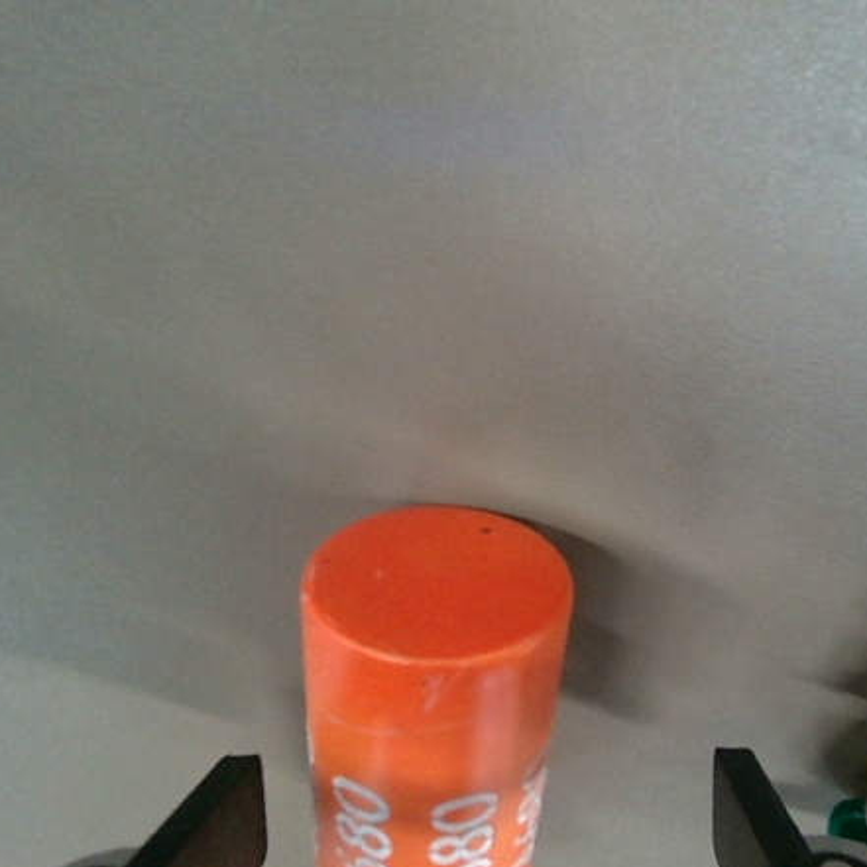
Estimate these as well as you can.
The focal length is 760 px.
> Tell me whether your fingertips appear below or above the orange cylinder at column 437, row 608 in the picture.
below
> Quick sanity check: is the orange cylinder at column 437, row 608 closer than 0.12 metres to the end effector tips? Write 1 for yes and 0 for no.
1
